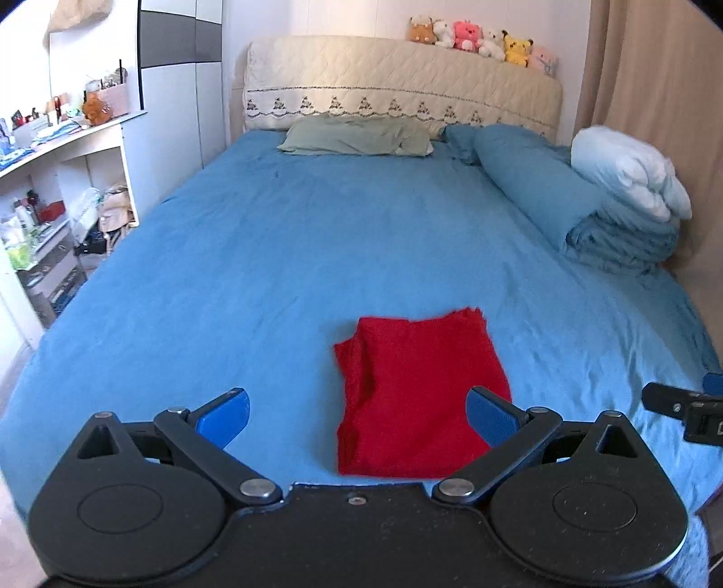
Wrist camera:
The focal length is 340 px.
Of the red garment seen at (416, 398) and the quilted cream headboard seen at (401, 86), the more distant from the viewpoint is the quilted cream headboard.
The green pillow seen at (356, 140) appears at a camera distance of 1314 mm.
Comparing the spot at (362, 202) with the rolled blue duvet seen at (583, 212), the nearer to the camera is the rolled blue duvet seen at (583, 212).
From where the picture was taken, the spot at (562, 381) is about 454 mm away.
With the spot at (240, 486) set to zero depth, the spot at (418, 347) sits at 434 mm.
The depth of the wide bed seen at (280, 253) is 690 mm.
